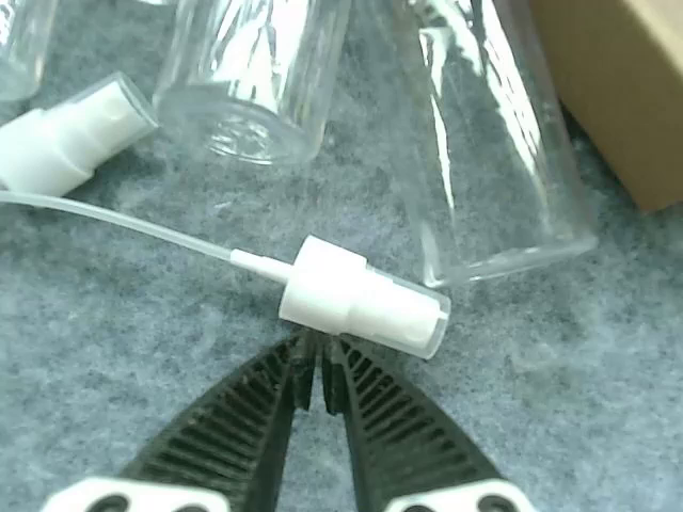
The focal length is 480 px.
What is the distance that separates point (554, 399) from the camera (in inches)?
5.19

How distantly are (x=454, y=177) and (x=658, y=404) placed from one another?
0.275 feet

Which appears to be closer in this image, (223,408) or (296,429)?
(223,408)

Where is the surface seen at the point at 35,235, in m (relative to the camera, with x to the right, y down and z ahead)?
(-0.093, -0.006, 0.141)

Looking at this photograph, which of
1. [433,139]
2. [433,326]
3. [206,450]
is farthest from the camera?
[433,139]

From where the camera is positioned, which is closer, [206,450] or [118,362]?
[206,450]

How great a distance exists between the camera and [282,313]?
0.125 metres

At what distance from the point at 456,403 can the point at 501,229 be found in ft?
0.166

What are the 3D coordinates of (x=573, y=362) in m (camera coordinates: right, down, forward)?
(0.060, 0.029, 0.133)

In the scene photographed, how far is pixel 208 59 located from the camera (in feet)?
0.487

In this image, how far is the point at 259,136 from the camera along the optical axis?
145 mm

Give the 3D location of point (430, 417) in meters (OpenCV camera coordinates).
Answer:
(0.015, 0.031, 0.094)

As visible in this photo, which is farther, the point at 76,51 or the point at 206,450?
the point at 76,51

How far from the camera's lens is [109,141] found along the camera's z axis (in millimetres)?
133

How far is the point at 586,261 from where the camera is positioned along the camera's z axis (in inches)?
5.41

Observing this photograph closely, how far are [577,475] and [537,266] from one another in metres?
0.057

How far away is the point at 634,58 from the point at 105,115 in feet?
0.448

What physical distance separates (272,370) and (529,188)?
8.9 centimetres

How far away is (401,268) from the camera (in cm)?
13.8

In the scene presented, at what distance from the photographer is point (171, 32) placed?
5.92 inches

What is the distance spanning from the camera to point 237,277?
13.8 cm

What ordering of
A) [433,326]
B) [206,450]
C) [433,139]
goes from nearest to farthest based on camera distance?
[206,450] → [433,326] → [433,139]

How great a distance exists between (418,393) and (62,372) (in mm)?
101
